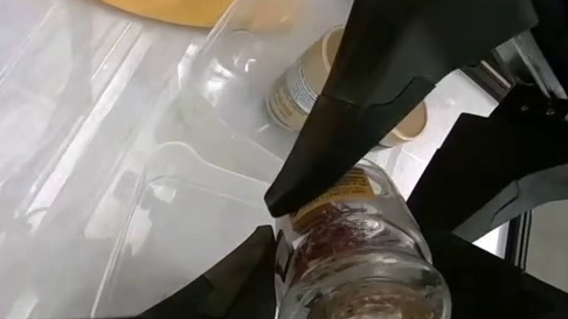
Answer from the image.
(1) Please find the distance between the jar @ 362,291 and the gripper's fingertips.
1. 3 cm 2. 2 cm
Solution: 1
